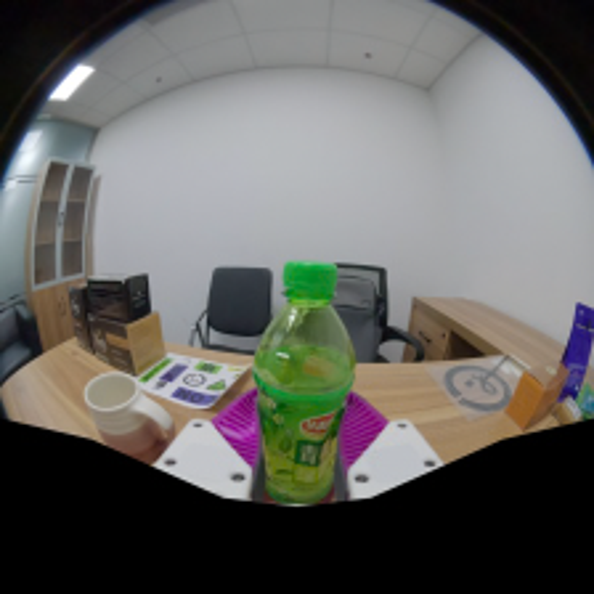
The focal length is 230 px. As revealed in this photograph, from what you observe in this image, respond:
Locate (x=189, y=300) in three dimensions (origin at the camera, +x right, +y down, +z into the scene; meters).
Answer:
(-0.824, 0.040, 1.620)

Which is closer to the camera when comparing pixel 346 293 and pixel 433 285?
pixel 346 293

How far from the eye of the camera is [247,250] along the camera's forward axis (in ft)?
5.05

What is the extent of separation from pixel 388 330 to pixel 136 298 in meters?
1.03

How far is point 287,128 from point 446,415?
1.79 metres

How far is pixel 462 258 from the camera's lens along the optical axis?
1.28 metres

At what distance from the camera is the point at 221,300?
1279mm

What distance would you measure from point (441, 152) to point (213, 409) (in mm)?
2104

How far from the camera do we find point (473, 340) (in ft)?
1.88

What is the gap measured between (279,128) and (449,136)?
1.34 metres

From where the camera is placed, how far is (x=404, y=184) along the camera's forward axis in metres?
1.40

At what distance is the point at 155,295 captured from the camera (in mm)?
1626

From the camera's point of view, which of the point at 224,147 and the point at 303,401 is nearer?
the point at 303,401

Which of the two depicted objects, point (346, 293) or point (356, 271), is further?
point (356, 271)

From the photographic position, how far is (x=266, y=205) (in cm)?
147.7

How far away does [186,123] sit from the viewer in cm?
133.3

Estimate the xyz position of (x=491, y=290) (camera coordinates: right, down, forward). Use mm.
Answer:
(1088, -30, 952)
